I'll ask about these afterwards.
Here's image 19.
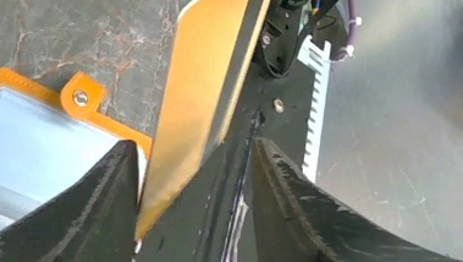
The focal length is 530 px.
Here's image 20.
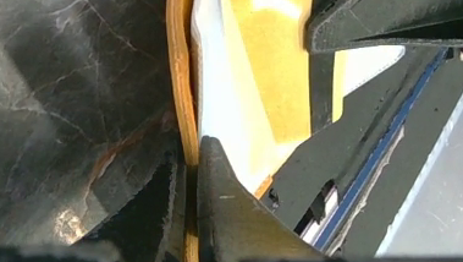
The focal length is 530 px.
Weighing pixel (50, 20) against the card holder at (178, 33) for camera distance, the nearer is pixel (50, 20).
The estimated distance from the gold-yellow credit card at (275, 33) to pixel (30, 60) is 0.083m.
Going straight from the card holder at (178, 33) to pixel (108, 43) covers 0.019m.
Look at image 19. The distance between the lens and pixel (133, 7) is 0.368m.
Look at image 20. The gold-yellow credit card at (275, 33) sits 0.174m from the camera.
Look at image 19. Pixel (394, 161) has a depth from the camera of 0.503m.
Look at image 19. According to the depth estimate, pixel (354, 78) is 0.510m from the camera.
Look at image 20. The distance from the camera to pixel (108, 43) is 0.136m.
